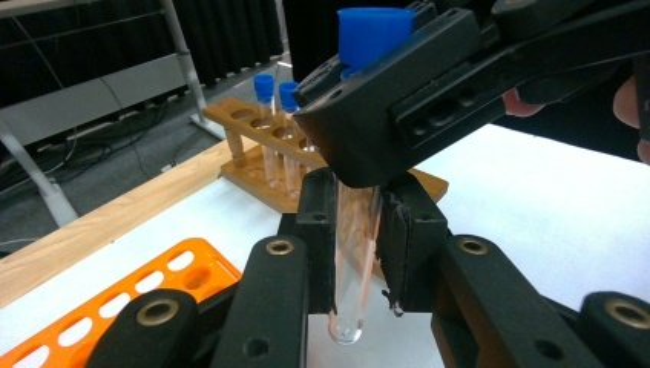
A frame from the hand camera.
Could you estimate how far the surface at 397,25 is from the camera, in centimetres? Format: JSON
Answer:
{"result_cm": 6.9}
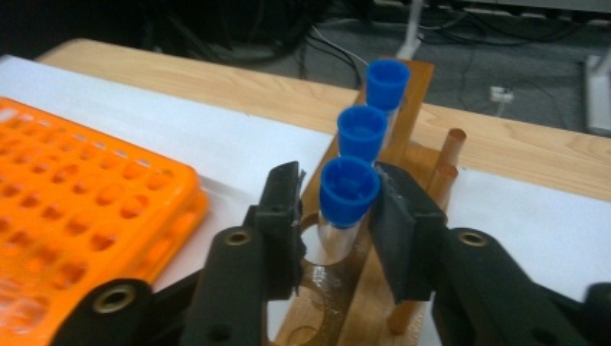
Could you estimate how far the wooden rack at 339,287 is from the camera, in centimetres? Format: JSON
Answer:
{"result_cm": 10.9}
